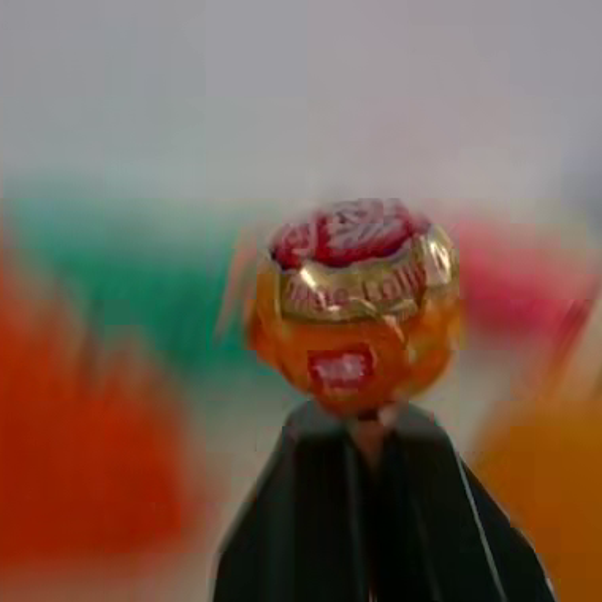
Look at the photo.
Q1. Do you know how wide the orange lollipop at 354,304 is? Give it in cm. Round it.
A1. 3cm

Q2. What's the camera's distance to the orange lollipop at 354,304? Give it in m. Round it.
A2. 0.07m

